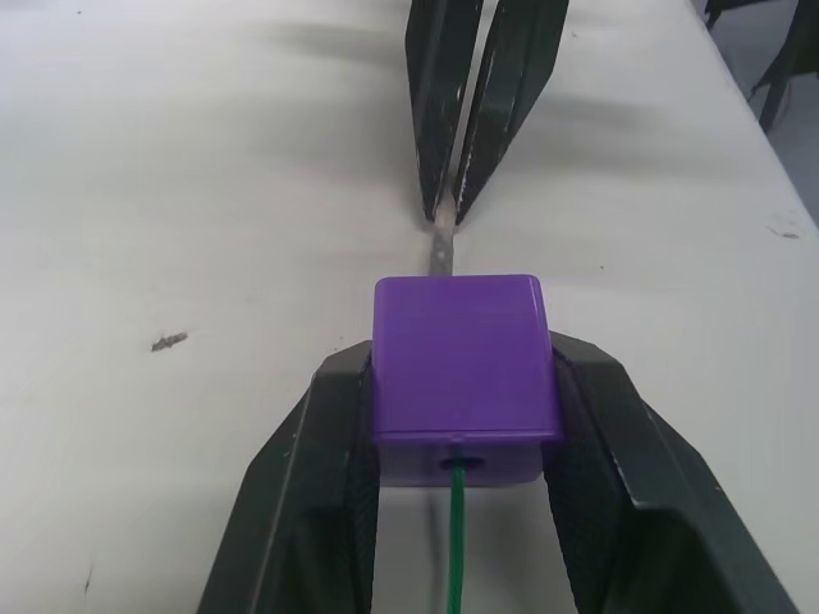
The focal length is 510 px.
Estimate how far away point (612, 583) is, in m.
0.062
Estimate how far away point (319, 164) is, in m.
0.132
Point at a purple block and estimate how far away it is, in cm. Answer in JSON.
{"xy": [463, 362], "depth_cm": 7.9}
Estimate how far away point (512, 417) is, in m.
0.074
